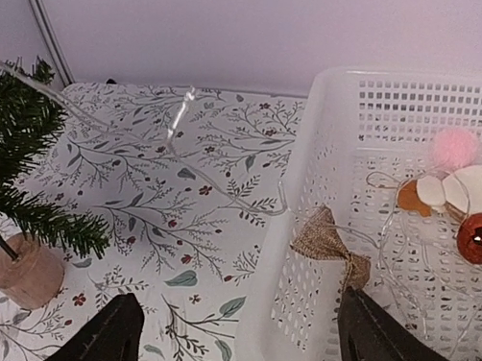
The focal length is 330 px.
Would a sideways shift to the camera's right take the gripper toward or away from the shiny copper-red bauble?
Toward

Someone sees this photo reflected in a mirror. Which half, left or right, should they look at to find the stump?
Right

In a top-to-bottom list of what's in the photo, would the shiny copper-red bauble be placed after the pink pompom?
Yes

If the robot must leave behind whichever item appears nearer the top of the photo, which of the shiny copper-red bauble or the pink pompom does it take?
The shiny copper-red bauble

Swiping the stump toward the gripper: left or right, from the camera's view?
Right

If some code reports x(the pink pompom) > x(the burlap bow) for this photo, which way across the image, right or left, does its x-axis run?
Right

